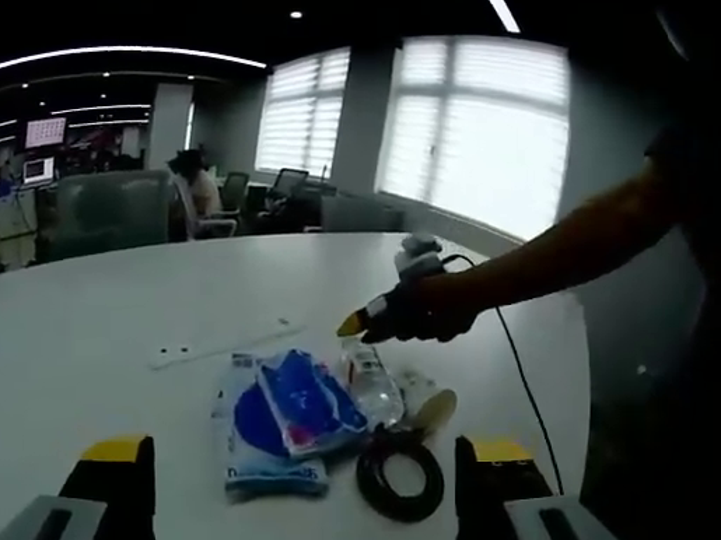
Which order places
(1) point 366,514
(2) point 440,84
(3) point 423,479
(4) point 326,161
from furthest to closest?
(4) point 326,161
(2) point 440,84
(3) point 423,479
(1) point 366,514

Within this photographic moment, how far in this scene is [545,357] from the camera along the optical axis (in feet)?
1.916

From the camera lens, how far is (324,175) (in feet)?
11.774

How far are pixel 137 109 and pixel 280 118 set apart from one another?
3004 millimetres

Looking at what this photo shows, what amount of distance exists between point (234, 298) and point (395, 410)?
15.87 inches

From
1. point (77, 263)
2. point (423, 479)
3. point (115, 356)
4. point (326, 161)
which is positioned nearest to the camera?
point (423, 479)

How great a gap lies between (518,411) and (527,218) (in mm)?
2077

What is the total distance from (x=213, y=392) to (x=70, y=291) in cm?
51.8

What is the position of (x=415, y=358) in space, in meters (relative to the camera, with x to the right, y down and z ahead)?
(0.097, 0.152, 0.497)

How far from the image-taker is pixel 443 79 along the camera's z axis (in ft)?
7.642

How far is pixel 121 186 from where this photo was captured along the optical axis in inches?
30.49

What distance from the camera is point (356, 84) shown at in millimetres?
2974

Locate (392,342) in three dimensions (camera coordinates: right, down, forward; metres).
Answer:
(0.061, 0.131, 0.535)

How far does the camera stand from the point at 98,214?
0.731m

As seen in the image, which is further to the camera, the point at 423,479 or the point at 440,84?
the point at 440,84

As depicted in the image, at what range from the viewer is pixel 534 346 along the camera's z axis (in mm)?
625

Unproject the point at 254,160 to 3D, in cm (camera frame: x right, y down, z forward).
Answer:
(-169.6, -186.2, 447.8)

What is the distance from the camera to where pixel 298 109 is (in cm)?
374.7

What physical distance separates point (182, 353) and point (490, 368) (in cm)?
54.2

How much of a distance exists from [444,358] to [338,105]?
3.525 metres

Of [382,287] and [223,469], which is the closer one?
[223,469]

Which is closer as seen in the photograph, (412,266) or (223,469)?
(223,469)

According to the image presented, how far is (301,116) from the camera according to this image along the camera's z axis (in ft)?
12.232
